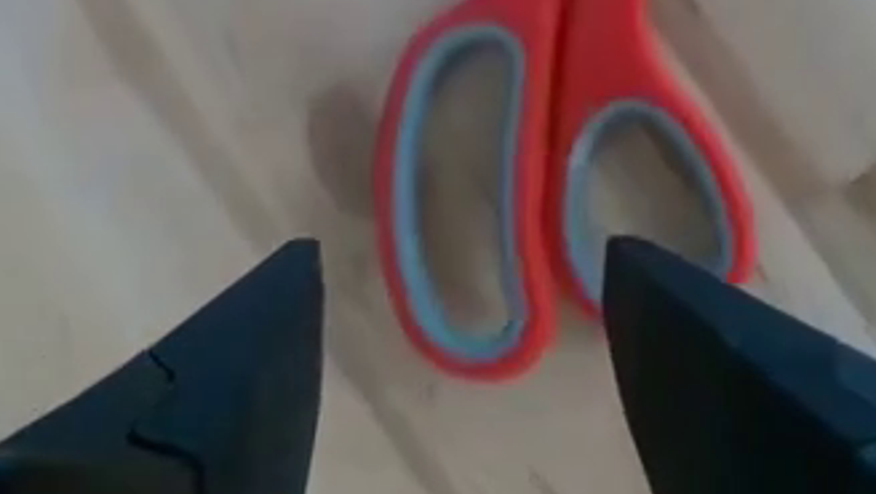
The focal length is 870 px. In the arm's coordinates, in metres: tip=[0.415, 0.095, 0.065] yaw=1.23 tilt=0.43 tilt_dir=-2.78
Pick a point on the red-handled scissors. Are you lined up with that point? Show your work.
Red-handled scissors: at (554, 6)
Going straight down, the gripper lands at: (535, 219)
Gap right in the image ≈ 0.002 m
Gap up in the image ≈ 0.039 m
Image right, in the arm's axes = (cos(yaw), sin(yaw)) = (cos(1.23), sin(1.23)) = (0.334, 0.942)
Image up, in the arm's axes = (-sin(yaw), cos(yaw)) = (-0.942, 0.334)
Move = gap right · image right + gap up · image up = 0.002 · (0.334, 0.942) + 0.039 · (-0.942, 0.334) = (-0.036, 0.015) m
Target = tip + move = (0.415, 0.095) + (-0.036, 0.015) = (0.379, 0.110) m
Distance to move = √((-0.036)² + 0.015²) = 0.039 m
Lined up (within 0.02 m)? 0.039 ≥ 0.02, so no
